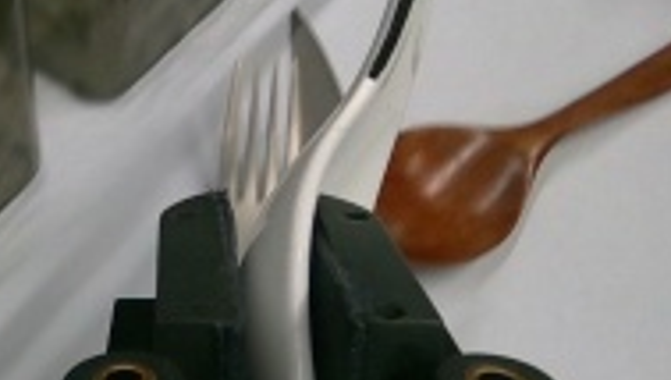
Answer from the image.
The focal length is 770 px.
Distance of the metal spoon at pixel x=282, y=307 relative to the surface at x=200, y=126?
150 millimetres
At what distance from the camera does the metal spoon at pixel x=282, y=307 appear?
89 millimetres
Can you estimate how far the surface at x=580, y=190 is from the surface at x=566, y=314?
47 millimetres
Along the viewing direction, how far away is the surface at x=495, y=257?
227 millimetres
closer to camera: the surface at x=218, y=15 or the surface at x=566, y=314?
the surface at x=566, y=314
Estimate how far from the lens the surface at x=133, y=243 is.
201 millimetres
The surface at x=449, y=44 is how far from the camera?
281 millimetres
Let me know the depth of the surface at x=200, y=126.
231 millimetres
